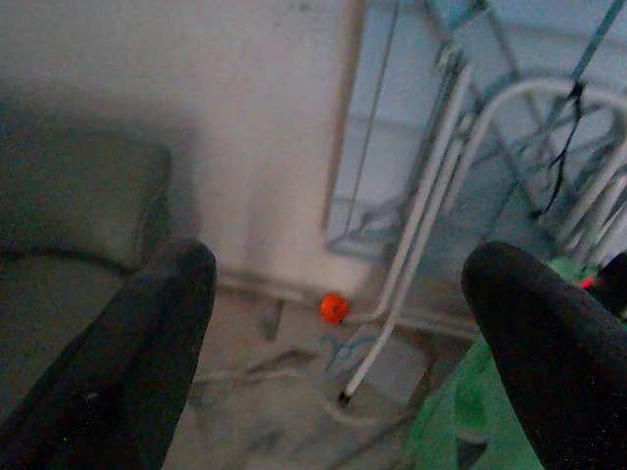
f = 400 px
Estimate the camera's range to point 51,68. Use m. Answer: 1.000 m.
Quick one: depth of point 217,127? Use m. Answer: 1.012 m.
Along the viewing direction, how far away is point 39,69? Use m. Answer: 1.007 m.
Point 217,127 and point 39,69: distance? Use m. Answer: 0.475 m.
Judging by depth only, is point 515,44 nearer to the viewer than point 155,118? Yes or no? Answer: Yes.
